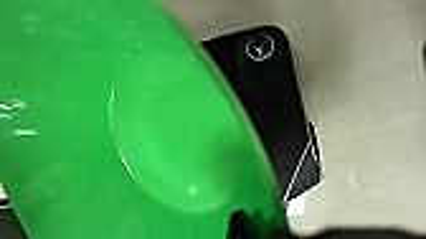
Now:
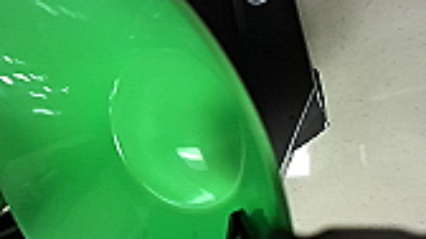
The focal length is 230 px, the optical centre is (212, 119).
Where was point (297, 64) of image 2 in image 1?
[293, 119]
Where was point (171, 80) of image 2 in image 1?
[174, 145]
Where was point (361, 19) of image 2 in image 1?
[354, 77]
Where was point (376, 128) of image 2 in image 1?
[370, 182]
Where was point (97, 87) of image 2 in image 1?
[105, 143]
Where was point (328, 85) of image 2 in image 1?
[323, 135]
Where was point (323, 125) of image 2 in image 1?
[317, 178]
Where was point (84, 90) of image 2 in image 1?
[92, 145]
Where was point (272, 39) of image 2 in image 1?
[270, 93]
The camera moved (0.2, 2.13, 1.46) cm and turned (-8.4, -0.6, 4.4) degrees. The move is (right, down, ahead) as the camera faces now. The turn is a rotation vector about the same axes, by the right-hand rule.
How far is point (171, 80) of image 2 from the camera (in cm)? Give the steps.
In image 1: (174, 145)
Lens distortion: small
Corrected for the turn = (174, 145) rotated by (8.4, 0.6, -4.4) degrees = (178, 114)
Disparity in y = 114 − 80 = 34 px
Pixels from centre = 114 − 119 = -5 px
Depth = (focal length × move down − pixels from centre × move ahead) / disparity = (230 × 2.13 − (-5) × 1.46) / 34 = (489.9 − (-7.3)) / 34 = 497.2 / 34 = 14.6 cm
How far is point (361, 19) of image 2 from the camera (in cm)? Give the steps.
In image 1: (354, 77)
Lens distortion: small
Corrected for the turn = (354, 77) rotated by (8.4, 0.6, -4.4) degrees = (358, 29)
Disparity in y = 29 − 19 = 10 px
Pixels from centre = 29 − 119 = -90 px
Depth = (focal length × move down − pixels from centre × move ahead) / disparity = (230 × 2.13 − (-90) × 1.46) / 10 = (489.9 − (-131.4)) / 10 = 621.3 / 10 = 62.1 cm
